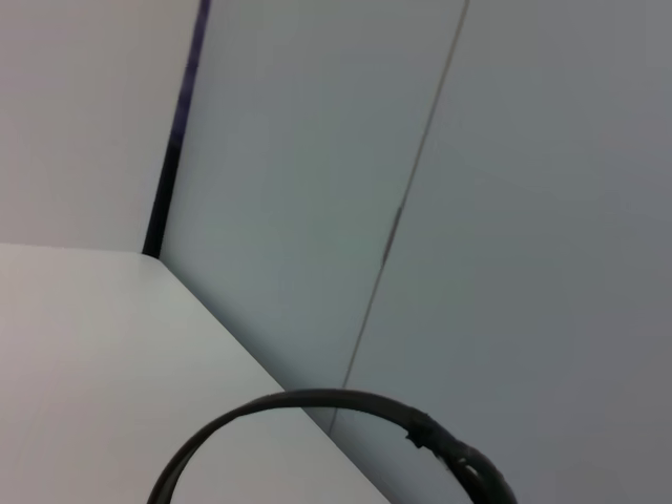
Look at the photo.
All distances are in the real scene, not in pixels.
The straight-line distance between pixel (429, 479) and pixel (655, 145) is 284 millimeters.
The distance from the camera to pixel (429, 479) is 484 millimeters.
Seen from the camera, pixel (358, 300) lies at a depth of 555 millimeters.
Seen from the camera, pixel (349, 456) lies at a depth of 556 millimeters.
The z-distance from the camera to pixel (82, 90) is 711 millimeters.
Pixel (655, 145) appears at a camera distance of 361 millimeters.
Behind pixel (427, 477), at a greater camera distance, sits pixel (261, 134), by 192 millimeters.
